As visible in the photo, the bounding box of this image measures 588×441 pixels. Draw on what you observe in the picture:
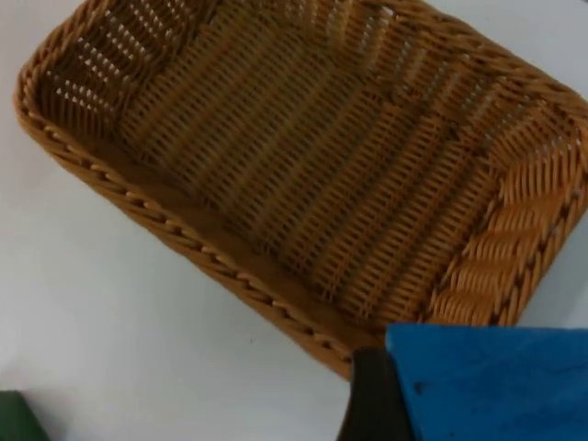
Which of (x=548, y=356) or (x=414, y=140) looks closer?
(x=548, y=356)

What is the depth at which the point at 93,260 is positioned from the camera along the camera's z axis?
353 millimetres

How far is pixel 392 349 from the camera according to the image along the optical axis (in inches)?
4.42

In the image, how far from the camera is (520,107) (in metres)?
0.321

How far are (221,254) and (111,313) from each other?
0.101 metres

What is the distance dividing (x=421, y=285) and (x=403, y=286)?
0.034 ft

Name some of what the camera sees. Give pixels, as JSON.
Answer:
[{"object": "green cube", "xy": [14, 418]}]

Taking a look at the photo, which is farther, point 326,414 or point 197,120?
point 197,120

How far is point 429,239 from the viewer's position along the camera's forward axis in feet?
1.126

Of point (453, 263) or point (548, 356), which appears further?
point (453, 263)

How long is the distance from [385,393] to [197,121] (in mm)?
298

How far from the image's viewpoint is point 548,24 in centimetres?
39.2

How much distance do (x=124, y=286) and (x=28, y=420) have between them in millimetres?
90

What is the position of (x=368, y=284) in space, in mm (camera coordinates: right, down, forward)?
(46, 29, 338)

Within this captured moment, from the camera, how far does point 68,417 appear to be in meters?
0.329

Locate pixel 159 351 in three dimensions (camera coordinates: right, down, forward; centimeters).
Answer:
(-8.0, 6.9, 33.8)

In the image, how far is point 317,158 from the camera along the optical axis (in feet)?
1.177

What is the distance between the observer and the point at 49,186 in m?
0.365
